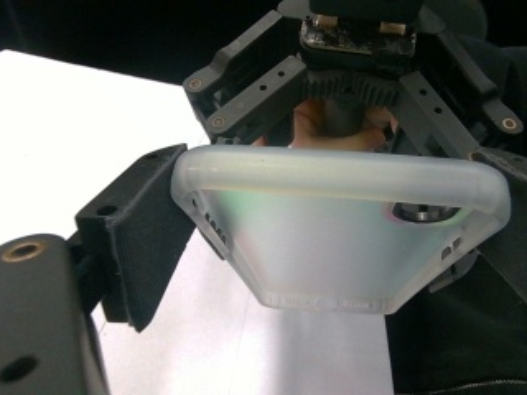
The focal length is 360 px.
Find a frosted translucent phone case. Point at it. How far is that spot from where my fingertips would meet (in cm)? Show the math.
Where the fingertips would meet: pixel (322, 182), depth ≈ 10.8 cm
Frosted translucent phone case: pixel (290, 208), depth ≈ 9.2 cm
Ahead = object depth - fingertip depth = 9.2 - 10.8 = -1.6 cm
Right of the fingertips ≈ -0.9 cm
Down from the fingertips ≈ 0.7 cm
Distance = √(ahead² + right² + down²) = √((-1.6)² + (-0.9)² + 0.7²) = 2.0 cm
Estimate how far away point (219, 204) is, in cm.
9.1
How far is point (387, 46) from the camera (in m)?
0.149
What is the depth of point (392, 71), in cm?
15.1
